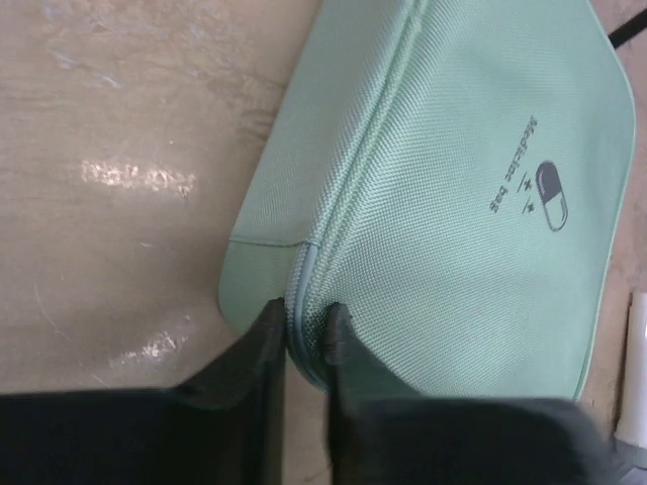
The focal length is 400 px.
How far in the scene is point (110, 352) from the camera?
0.178 meters

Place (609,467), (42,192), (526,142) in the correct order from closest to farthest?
(609,467), (42,192), (526,142)

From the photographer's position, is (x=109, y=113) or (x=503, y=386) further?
(x=503, y=386)

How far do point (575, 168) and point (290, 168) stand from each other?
0.185 meters

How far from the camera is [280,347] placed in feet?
0.324

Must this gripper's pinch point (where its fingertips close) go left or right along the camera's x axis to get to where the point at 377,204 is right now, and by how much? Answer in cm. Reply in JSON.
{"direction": "right", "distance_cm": 2.6}

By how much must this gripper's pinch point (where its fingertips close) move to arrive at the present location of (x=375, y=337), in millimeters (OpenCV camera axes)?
(26, 11, 5)

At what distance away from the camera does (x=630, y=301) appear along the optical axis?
56.5 centimetres

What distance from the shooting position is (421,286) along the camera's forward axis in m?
0.165

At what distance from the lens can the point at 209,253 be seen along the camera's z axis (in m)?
0.202

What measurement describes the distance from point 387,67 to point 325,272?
0.083 m

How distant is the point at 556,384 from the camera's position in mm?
245

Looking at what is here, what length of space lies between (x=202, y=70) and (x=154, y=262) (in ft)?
0.321

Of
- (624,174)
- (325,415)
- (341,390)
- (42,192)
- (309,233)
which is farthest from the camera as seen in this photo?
(624,174)

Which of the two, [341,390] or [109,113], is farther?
[109,113]

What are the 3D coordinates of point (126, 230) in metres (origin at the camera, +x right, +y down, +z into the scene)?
(-0.093, -0.007, 0.179)

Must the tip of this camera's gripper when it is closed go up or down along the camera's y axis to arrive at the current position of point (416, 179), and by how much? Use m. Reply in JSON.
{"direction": "up", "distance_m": 0.051}

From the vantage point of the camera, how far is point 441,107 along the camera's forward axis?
164 millimetres

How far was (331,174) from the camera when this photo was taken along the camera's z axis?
0.475ft

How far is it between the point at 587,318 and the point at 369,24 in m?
0.236

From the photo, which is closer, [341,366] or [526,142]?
[341,366]

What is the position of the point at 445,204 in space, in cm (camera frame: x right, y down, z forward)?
(5.0, -1.8, 16.9)

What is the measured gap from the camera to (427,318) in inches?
6.64

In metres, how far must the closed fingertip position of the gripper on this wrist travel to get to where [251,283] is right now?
0.034

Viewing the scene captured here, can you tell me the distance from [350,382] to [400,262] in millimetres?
87

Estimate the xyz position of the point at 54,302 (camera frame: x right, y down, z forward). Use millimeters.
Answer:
(-116, 24, 164)

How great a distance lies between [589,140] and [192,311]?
0.862ft
